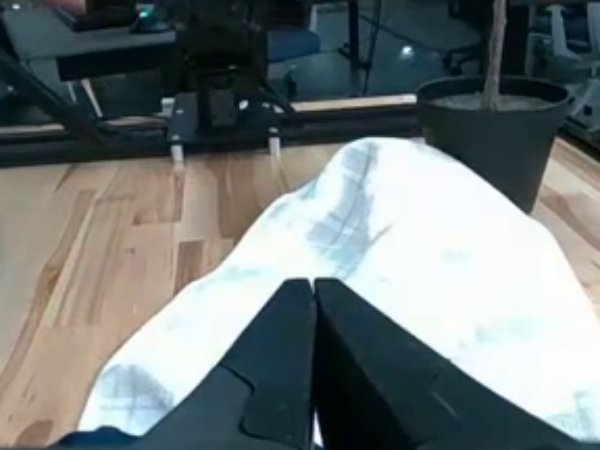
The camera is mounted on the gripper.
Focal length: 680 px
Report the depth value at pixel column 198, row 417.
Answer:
6.2 centimeters
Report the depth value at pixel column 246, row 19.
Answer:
56.7 centimeters
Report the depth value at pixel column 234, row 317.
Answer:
43.8 centimeters
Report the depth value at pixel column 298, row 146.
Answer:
75.7 centimeters
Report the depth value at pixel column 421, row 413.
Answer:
6.5 centimeters
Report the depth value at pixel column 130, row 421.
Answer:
35.2 centimeters
